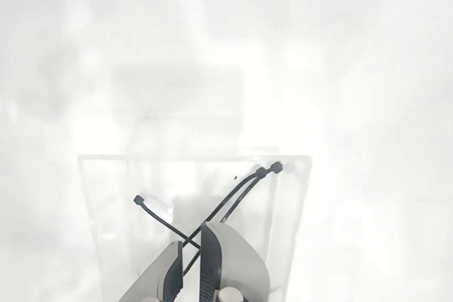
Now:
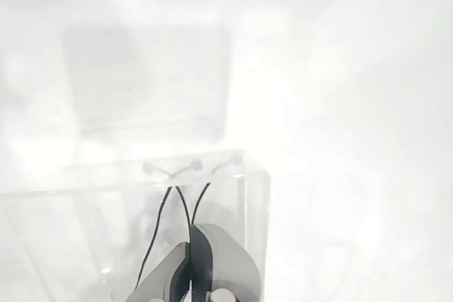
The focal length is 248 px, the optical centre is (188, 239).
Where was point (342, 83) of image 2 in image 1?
[369, 101]
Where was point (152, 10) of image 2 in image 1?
[214, 25]
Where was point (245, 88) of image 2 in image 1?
[284, 96]
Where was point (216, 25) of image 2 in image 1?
[266, 42]
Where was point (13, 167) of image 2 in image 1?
[70, 144]
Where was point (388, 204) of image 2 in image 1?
[400, 213]
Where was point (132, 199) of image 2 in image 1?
[169, 184]
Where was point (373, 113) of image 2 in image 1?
[393, 129]
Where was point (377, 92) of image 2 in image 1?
[399, 111]
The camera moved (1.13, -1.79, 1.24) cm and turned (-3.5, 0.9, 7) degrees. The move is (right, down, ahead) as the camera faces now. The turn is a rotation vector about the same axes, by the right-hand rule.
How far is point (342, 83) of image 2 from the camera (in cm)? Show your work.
Match in image 1: (369, 101)
Lens distortion: small
With the camera's turn undone = (369, 101) rotated by (3.5, -0.9, -7) degrees = (351, 60)
Parallax in y = 60 - 83 = -23 px
Pixels from centre = 60 - 239 = -179 px
Depth = (focal length * move down - pixels from centre * move ahead) / parallax = (248 * (-1.79) - (-179) * 1.24) / (-23) = (-443.92 - (-221.96)) / (-23) = -221.96 / (-23) = 9.7 cm
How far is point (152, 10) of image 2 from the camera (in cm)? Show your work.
Match in image 1: (214, 25)
Lens distortion: small
With the camera's turn undone = (214, 25) rotated by (3.5, -0.9, -7) degrees = (183, -4)
Parallax in x = 183 - 152 = 31 px
Pixels from centre = 183 - 188 = -5 px
Depth = (focal length * move right - pixels from centre * move ahead) / parallax = (248 * 1.13 - (-5) * 1.24) / 31 = (280.24 - (-6.2)) / 31 = 286.44 / 31 = 9.2 cm
